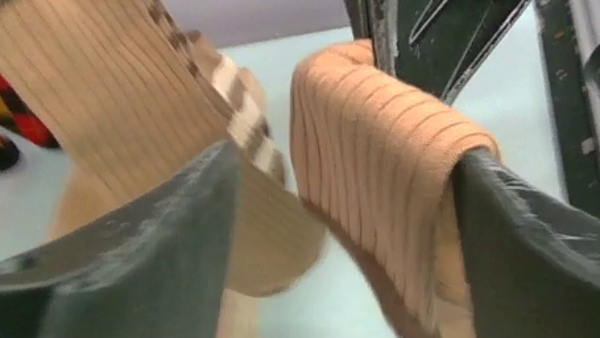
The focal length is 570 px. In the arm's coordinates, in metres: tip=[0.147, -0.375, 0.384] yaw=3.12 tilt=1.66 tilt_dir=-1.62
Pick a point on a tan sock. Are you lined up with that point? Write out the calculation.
Tan sock: pixel (381, 140)
Going straight down, the gripper lands at: (368, 197)
Gap right in the picture ≈ 0.010 m
Gap up in the picture ≈ 0.003 m
Picture right, in the arm's axes = (cos(yaw), sin(yaw)) = (cos(3.12), sin(3.12)) = (-1.000, 0.022)
Picture up, in the arm's axes = (-sin(yaw), cos(yaw)) = (-0.022, -1.000)
Move = gap right * picture right + gap up * picture up = 0.010 * (-1.000, 0.022) + 0.003 * (-0.022, -1.000) = (-0.010, -0.003) m
Target = tip + move = (0.147, -0.375) + (-0.010, -0.003) = (0.137, -0.378) m
Distance to move = sqrt((-0.010)^2 + (-0.003)^2) = 0.010 m
Lined up (within 0.02 m)? 0.010 < 0.02, so yes
